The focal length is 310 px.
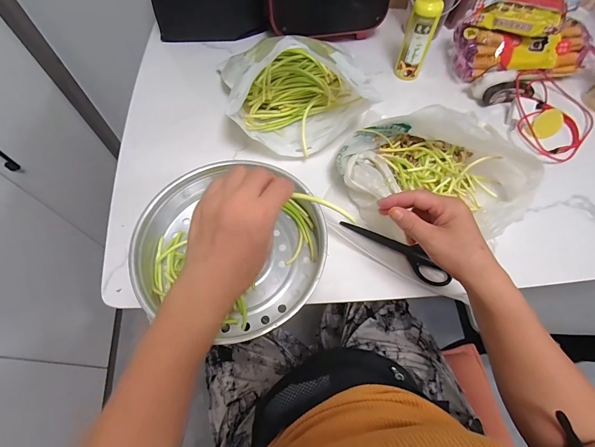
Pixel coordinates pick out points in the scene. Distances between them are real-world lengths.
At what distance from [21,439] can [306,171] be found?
0.879 metres

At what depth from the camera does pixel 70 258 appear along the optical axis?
85.0cm

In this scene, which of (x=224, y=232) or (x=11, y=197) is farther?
(x=11, y=197)

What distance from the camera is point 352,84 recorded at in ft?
1.672

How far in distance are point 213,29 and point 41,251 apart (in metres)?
0.689

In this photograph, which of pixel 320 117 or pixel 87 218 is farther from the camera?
pixel 87 218

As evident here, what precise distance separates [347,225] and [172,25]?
614 mm

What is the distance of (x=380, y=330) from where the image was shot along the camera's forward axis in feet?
1.892

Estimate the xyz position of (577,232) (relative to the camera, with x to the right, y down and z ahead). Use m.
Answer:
(0.451, 0.014, 0.493)

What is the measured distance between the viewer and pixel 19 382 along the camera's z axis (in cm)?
69.0

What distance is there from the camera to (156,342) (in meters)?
0.243

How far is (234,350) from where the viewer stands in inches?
24.06

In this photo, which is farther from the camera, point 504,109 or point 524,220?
point 504,109

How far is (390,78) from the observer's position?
2.233 feet

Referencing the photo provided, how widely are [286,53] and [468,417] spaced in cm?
64.3

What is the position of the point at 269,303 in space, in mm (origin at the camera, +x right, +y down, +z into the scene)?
(-40, 113, 433)

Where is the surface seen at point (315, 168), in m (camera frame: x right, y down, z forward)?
(0.032, -0.099, 0.546)

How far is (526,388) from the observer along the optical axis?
0.302 metres

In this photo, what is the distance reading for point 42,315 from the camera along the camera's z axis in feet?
2.483

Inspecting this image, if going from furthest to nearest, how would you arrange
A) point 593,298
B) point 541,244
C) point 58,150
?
1. point 58,150
2. point 593,298
3. point 541,244

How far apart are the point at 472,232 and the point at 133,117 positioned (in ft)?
2.040

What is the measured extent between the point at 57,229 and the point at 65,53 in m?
0.539

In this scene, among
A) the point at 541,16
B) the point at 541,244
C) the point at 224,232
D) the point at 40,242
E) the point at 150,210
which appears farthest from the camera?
the point at 40,242
